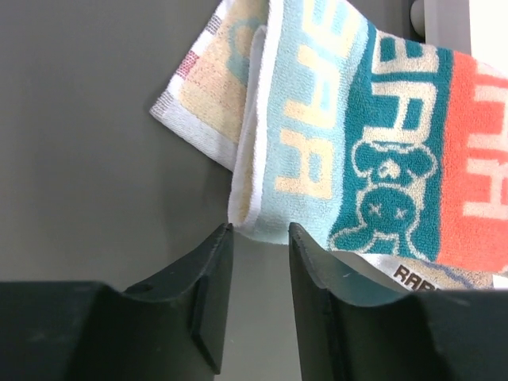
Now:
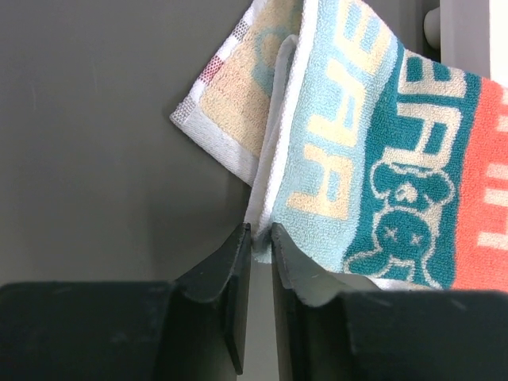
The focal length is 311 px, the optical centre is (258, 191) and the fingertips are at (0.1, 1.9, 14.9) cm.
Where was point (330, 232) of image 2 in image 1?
[318, 212]
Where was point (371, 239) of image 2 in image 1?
[356, 216]
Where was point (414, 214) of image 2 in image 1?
[398, 189]
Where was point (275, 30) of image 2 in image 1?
[247, 22]
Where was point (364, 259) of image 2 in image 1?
[349, 234]
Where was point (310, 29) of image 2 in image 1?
[277, 18]
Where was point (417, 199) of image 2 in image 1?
[401, 175]
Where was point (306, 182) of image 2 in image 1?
[286, 165]
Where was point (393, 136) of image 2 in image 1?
[370, 115]
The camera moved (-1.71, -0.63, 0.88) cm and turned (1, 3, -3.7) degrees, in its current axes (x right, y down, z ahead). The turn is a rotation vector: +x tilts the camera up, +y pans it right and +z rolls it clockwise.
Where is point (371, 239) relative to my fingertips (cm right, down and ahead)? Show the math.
Match in image 1: (356, 216)
Lens distortion: small
Without the rotation = (356, 216) rotated by (-1, -3, 3.7) degrees = (337, 227)
Shift in x = 337 − 371 = -34 px
Pixels from centre = 337 − 258 = 79 px
Depth = (focal length × move right − pixels from centre × move ahead) ÷ shift = (311 × (-1.71) − 79 × 0.88) ÷ (-34) = (-531.81 − 69.52) ÷ (-34) = -601.33 ÷ (-34) = 17.7 cm
Right of the camera = (x − centre x) × depth ÷ focal length = (371 − 258) × 17.7 ÷ 311 = 6.4 cm
Down from the camera = (y − centre y) × depth ÷ focal length = (239 − 191) × 17.7 ÷ 311 = 2.7 cm
Offset = (right, down, depth) − fingertips = (6.4, 2.7, 17.7) − (0.1, 1.9, 14.9) = (6.3, 0.8, 2.8) cm
Would closing now pinch that exact spot? no
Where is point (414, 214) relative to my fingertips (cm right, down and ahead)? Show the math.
Match in image 1: (398, 189)
Lens distortion: small
Without the rotation = (398, 189) rotated by (-1, -3, 3.7) degrees = (379, 203)
Shift in x = 379 − 414 = -35 px
Pixels from centre = 379 − 258 = 121 px
Depth = (focal length × move right − pixels from centre × move ahead) ÷ shift = (311 × (-1.71) − 121 × 0.88) ÷ (-35) = (-531.81 − 106.48) ÷ (-35) = -638.29 ÷ (-35) = 18.2 cm
Right of the camera ≈ 9.3 cm
Down from the camera ≈ 1.4 cm
Offset = (right, down, depth) − fingertips = (9.3, 1.4, 18.2) − (0.1, 1.9, 14.9) = (9.2, -0.5, 3.3) cm
Would closing now pinch that exact spot? no
